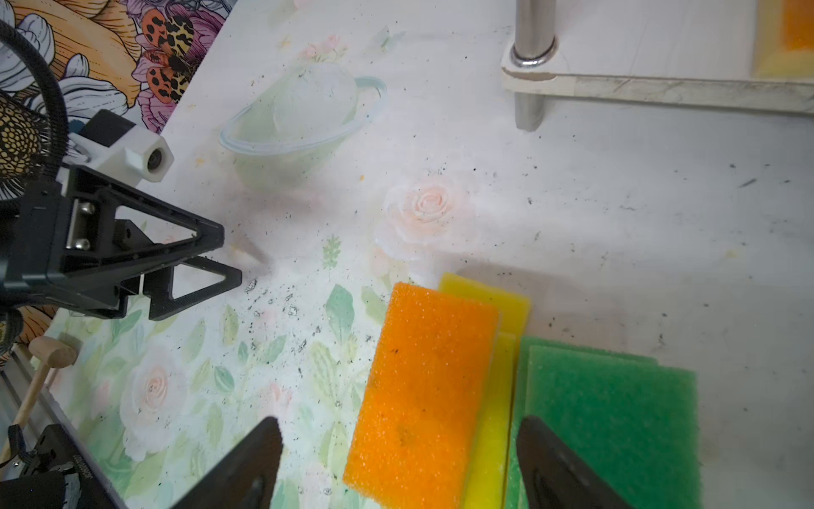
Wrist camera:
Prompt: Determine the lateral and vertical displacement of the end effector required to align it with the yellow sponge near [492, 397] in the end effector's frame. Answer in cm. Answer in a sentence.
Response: To center the yellow sponge near [492, 397] on the tool axis, the gripper moves 5.4 centimetres right and 5.2 centimetres down.

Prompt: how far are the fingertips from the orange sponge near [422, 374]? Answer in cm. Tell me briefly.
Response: approx 7.0 centimetres

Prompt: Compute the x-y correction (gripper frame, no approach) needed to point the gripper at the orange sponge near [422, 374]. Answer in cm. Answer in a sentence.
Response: The gripper should go 1.2 centimetres right and 3.7 centimetres down.

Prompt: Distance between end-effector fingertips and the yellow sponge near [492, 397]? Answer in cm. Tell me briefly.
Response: Around 9.4 centimetres to the yellow sponge near [492, 397].

